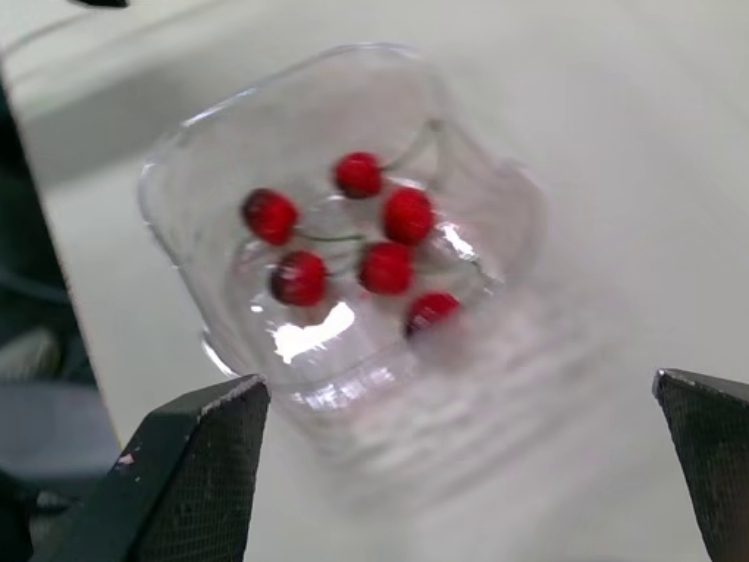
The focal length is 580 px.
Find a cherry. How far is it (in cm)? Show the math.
Location: (297, 283)
Opposite edges: (270, 278), (325, 278)
Size in pixels = 325 - 270 = 55 px
Physical size ≈ 2.7 cm
Depth = focal length · physical size / size in pixels = 580 · 2.7 / 55 = 28.5 cm
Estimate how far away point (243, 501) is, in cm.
8.3
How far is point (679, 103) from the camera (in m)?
0.332
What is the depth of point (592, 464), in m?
0.260
